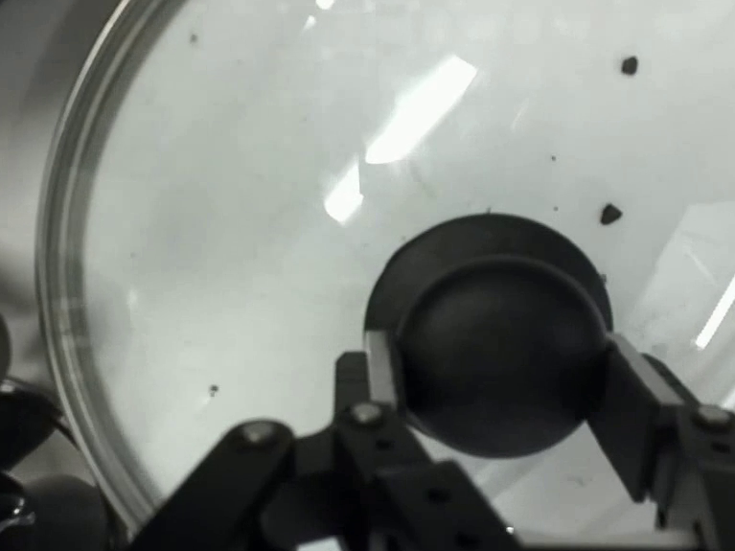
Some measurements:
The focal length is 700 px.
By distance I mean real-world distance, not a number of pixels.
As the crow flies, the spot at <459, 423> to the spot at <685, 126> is eleven centimetres.
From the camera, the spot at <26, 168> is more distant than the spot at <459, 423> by six centimetres.
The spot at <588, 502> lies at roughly twenty-two centimetres from the camera.
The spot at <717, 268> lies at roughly twenty centimetres from the camera.
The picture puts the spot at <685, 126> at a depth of nineteen centimetres.
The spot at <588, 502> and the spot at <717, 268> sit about eight centimetres from each other.
